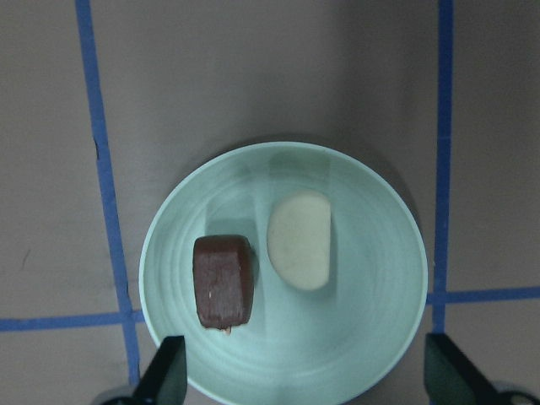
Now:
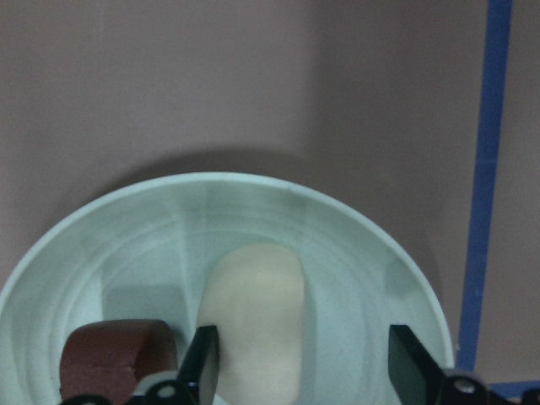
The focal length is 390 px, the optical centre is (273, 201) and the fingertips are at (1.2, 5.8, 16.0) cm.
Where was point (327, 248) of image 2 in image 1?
[346, 193]
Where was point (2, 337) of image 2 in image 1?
[150, 247]
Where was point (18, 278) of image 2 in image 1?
[165, 206]
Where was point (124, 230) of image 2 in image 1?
[222, 181]
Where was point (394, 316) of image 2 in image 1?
[389, 237]
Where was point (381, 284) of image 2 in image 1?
[380, 216]
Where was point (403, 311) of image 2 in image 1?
[395, 233]
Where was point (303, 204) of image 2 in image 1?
[331, 163]
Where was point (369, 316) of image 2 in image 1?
[373, 240]
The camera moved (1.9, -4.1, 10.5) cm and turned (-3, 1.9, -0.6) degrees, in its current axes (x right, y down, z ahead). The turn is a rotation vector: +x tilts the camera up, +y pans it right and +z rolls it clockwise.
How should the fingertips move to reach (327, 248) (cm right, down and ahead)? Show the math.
In image 1: (346, 193)
Lens distortion: small
Without the rotation = (346, 193) rotated by (3, -1.9, 0.6) degrees = (333, 173)
Parallax in y = 173 - 248 = -75 px
Pixels from centre = 173 - 201 = -28 px
Depth = (focal length · move down - pixels from centre · move ahead) / parallax = (390 · (-4.1) - (-28) · 10.5) / (-75) = (-1599 - (-294)) / (-75) = -1305 / (-75) = 17.4 cm
Right of the camera = (x - centre x) · depth / focal length = (327 - 273) · 17.4 / 390 = 2.4 cm
Down from the camera = (y - centre y) · depth / focal length = (248 - 201) · 17.4 / 390 = 2.1 cm
From the fingertips = (right, down, depth) - fingertips = (2.4, 2.1, 17.4) - (1.2, 5.8, 16.0) = (1.2, -3.7, 1.4) cm
Would the fingertips close on that exact spot? no
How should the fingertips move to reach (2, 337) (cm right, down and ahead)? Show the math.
In image 1: (150, 247)
Lens distortion: small
Without the rotation = (150, 247) rotated by (3, -1.9, 0.6) degrees = (136, 225)
Parallax in x = 136 - 2 = 134 px
Pixels from centre = 136 - 273 = -137 px
Depth = (focal length · move right - pixels from centre · move ahead) / parallax = (390 · 1.9 - (-137) · 10.5) / 134 = (741 - (-1438.5)) / 134 = 2179.5 / 134 = 16.3 cm
Right of the camera = (x - centre x) · depth / focal length = (2 - 273) · 16.3 / 390 = -11.3 cm
Down from the camera = (y - centre y) · depth / focal length = (337 - 201) · 16.3 / 390 = 5.7 cm
From the fingertips = (right, down, depth) - fingertips = (-11.3, 5.7, 16.3) - (1.2, 5.8, 16.0) = (-12.5, -0.1, 0.3) cm
Would the fingertips close on that exact spot? no
